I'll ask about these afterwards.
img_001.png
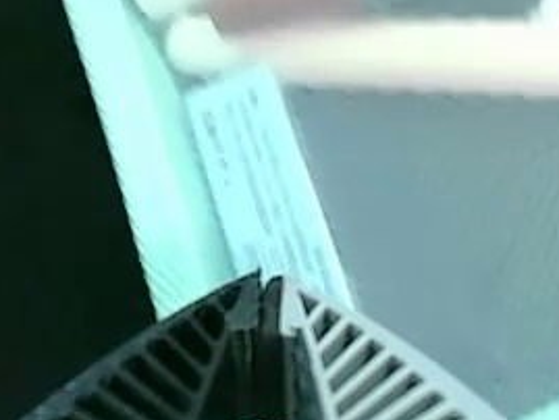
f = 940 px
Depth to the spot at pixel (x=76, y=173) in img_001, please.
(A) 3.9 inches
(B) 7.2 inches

B

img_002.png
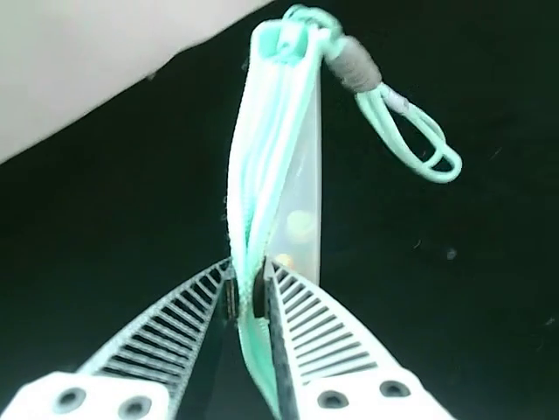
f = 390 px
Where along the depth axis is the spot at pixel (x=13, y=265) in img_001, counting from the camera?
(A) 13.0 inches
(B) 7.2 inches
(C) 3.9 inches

B

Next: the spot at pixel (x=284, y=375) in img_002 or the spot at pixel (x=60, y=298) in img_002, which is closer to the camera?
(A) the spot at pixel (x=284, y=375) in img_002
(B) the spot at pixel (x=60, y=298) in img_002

A

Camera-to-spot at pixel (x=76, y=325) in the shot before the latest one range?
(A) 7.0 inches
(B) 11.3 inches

A

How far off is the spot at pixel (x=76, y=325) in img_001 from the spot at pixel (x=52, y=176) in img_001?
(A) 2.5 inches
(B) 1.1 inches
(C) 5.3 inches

B

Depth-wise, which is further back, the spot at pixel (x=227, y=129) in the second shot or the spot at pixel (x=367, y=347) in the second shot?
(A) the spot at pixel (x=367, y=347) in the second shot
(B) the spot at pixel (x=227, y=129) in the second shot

B

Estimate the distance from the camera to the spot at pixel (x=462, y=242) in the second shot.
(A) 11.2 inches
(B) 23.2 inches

A

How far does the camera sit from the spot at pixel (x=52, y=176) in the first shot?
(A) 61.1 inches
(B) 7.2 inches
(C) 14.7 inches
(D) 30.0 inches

B

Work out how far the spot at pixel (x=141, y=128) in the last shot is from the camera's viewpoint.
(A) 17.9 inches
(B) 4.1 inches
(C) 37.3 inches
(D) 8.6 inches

A

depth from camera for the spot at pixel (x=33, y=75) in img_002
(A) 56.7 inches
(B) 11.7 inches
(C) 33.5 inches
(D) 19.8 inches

D

